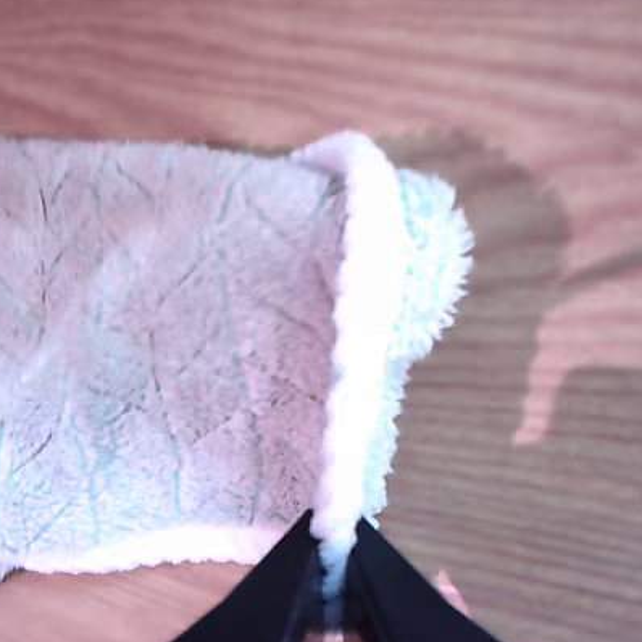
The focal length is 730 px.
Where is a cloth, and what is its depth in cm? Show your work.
Pixel: (116, 346)
Endpoints: (129, 568), (134, 144)
Span in pixels = sqrt((134 - 129)^2 + (568 - 144)^2) = 424 px
Actual span: about 10.1 cm
Depth = focal length * actual span / span in pixels = 730 * 10.1 / 424 = 17.4 cm
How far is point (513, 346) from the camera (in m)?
0.143
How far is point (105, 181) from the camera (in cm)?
17.3
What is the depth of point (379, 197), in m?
0.128
